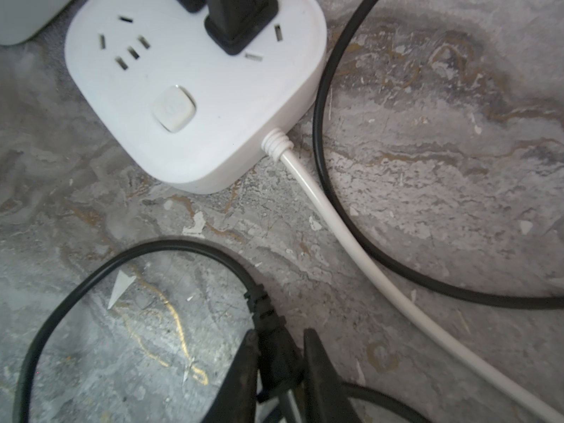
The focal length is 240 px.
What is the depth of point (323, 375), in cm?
7.2
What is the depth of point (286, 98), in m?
0.094
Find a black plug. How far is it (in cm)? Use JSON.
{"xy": [236, 19], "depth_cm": 8.8}
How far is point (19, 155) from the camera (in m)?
0.138
